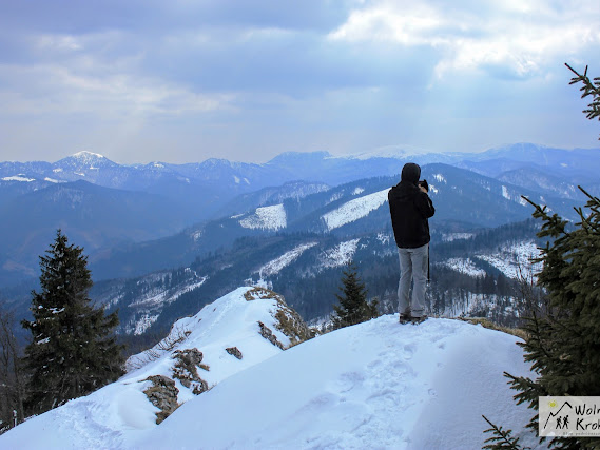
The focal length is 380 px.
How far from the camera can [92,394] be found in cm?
1196

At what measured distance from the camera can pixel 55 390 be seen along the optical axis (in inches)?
827

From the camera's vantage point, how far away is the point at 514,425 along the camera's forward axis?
4.77 metres

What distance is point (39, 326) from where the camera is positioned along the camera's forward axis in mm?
21110

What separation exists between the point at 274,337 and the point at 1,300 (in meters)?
17.3

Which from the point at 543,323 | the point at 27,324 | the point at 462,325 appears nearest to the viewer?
the point at 543,323

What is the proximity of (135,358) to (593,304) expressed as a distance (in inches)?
1177

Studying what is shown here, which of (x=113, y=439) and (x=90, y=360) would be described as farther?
(x=90, y=360)

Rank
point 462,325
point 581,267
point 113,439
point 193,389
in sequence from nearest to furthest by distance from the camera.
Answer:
point 581,267, point 462,325, point 113,439, point 193,389

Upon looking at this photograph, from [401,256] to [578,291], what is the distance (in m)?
4.92

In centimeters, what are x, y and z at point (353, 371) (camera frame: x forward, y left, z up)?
(652, -93, -250)

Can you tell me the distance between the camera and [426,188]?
25.4 feet

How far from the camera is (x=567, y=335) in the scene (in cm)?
330

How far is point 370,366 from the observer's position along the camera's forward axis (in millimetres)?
6592

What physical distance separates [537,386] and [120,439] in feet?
29.0

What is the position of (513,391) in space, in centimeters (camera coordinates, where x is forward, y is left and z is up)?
(534, -302, -236)

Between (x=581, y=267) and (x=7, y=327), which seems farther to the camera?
(x=7, y=327)

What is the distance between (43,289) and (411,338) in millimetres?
22652

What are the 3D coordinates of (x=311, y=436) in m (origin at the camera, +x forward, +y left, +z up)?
(5.33, -0.17, -2.95)

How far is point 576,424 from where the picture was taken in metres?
3.24

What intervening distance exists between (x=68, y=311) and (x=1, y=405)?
16181 millimetres

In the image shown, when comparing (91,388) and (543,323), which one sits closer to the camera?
(543,323)

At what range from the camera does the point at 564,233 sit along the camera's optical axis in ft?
11.5
